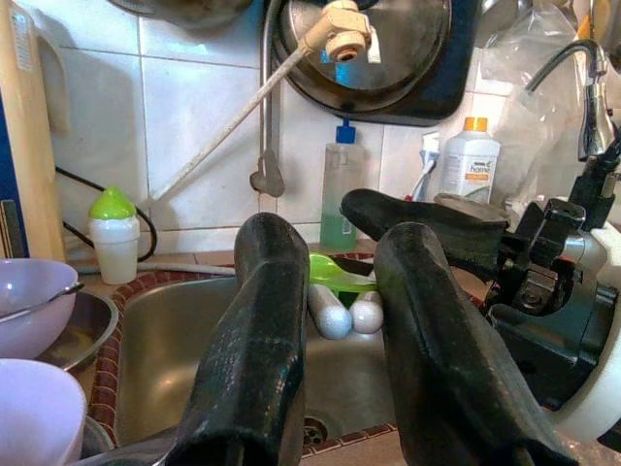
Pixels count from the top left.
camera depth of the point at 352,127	23.7 inches
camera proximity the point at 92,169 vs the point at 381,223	the point at 381,223
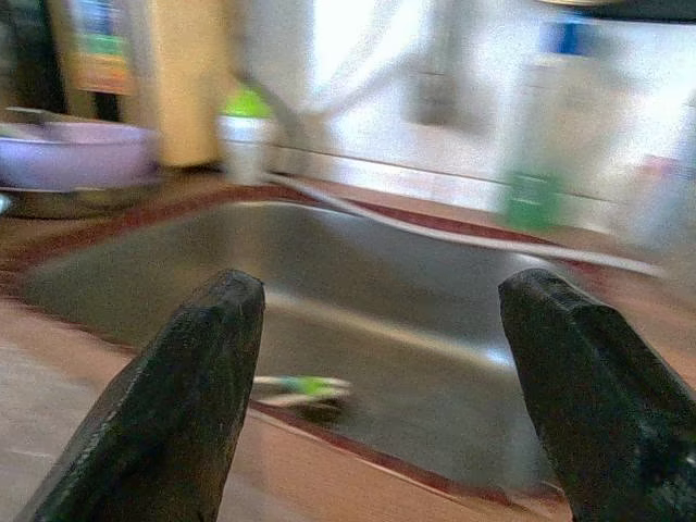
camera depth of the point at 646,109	16.8 inches
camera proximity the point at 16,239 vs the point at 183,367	the point at 183,367
